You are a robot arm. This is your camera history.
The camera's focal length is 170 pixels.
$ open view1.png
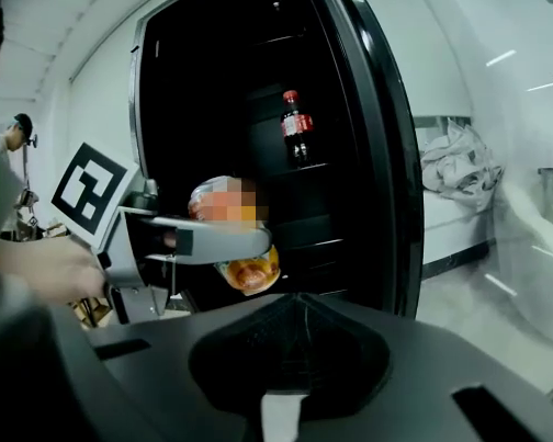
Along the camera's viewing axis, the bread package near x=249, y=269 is 15.7 cm out.
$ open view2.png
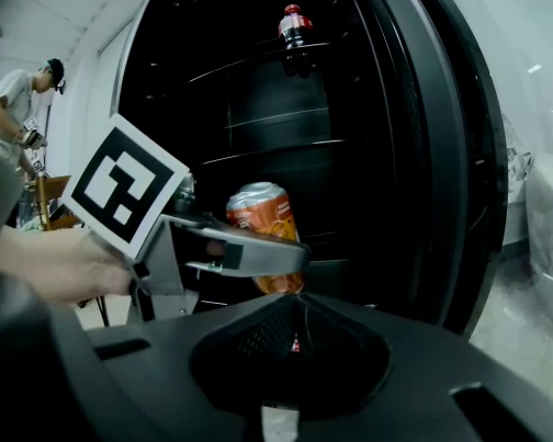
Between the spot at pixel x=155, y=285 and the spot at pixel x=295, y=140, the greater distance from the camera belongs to the spot at pixel x=295, y=140.
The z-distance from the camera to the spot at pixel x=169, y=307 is 11.5 cm.
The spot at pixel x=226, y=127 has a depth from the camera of 41.6 cm.
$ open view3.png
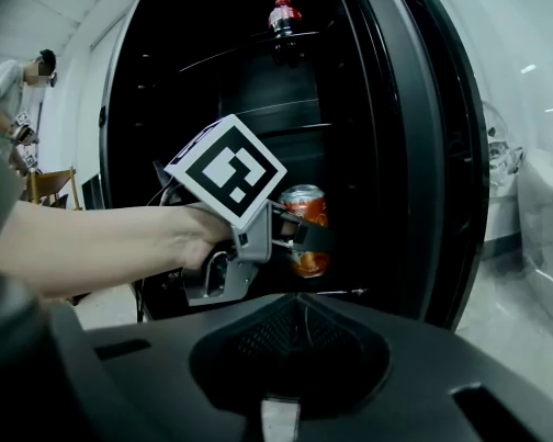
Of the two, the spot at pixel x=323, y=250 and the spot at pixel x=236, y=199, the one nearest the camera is the spot at pixel x=236, y=199.
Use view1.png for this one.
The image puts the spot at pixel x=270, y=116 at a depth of 44.4 cm.
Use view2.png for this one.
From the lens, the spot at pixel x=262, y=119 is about 39.5 cm away.
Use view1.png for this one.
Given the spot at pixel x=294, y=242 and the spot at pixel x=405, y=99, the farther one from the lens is the spot at pixel x=294, y=242.
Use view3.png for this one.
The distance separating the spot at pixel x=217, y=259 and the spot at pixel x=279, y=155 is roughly 32.4 cm.
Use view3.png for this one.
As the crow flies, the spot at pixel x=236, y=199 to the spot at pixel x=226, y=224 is 2.8 cm.
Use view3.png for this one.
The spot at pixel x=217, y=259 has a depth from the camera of 15.3 cm.
